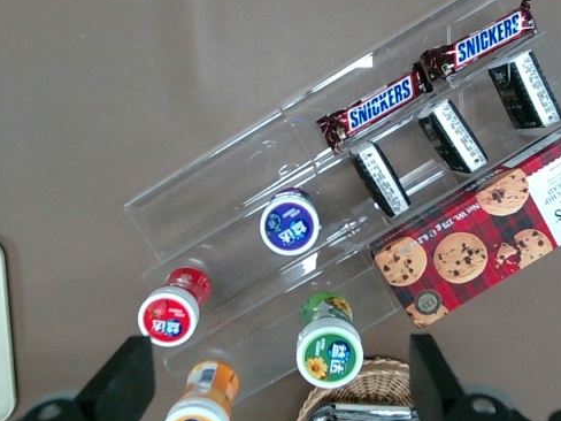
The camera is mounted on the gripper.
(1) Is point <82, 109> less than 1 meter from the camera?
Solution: yes
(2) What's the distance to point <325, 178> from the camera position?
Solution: 57.1 centimeters
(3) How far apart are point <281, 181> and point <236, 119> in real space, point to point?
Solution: 9.5 centimeters
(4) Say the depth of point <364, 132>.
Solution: 44.5 centimeters
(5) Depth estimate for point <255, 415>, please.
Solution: 63.7 centimeters
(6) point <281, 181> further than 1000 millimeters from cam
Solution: no
